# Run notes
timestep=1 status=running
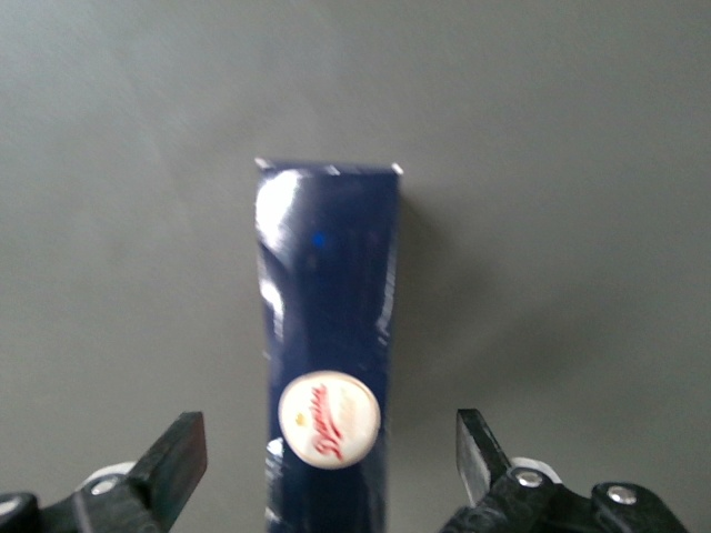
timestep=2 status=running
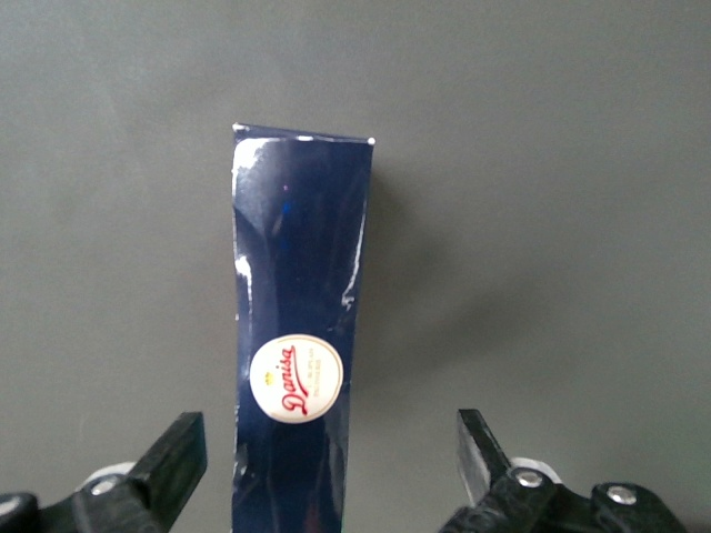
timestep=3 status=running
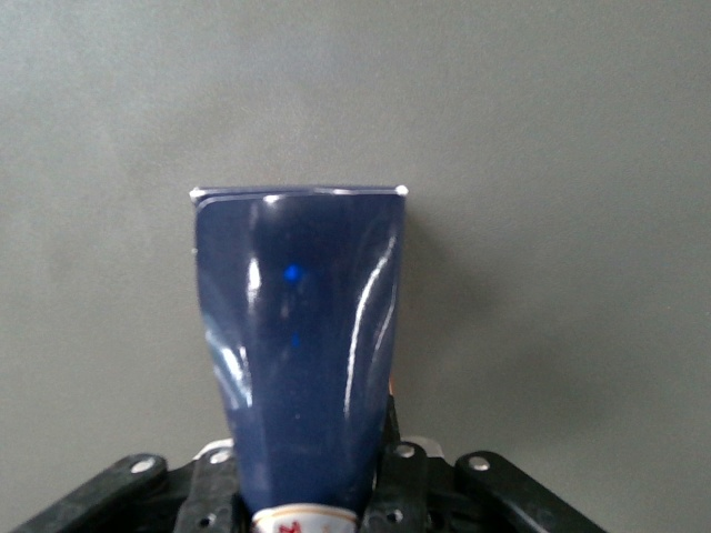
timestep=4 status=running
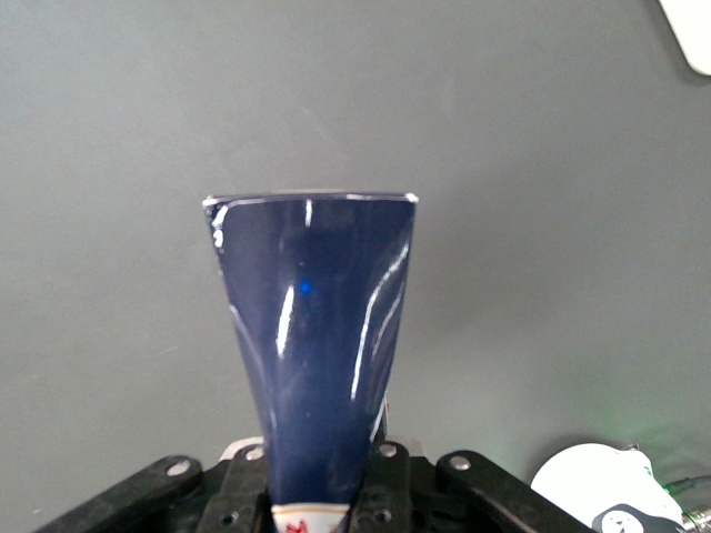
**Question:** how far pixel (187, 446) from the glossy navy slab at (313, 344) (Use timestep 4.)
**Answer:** 20.6 inches

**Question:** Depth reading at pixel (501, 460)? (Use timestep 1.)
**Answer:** 4.4 inches

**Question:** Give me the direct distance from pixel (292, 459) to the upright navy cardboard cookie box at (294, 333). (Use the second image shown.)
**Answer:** 1.7 inches

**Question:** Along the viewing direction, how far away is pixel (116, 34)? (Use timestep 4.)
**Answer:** 16.4 inches

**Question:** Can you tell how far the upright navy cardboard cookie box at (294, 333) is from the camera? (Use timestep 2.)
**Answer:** 5.1 inches

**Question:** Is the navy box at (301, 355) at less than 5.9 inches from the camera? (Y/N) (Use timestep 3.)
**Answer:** Y

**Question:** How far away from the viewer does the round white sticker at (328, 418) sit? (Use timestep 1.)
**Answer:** 5.7 inches

